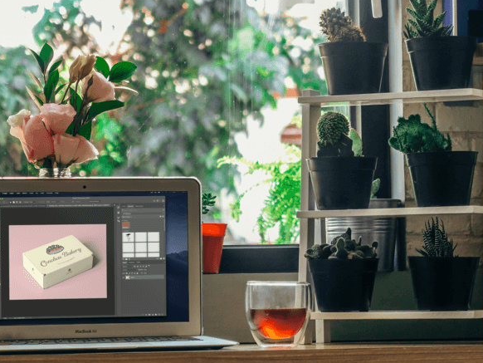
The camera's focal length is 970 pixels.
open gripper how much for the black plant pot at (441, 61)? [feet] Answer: 0.3 feet.
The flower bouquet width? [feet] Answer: 0.6 feet.
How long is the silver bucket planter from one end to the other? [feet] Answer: 0.4 feet.
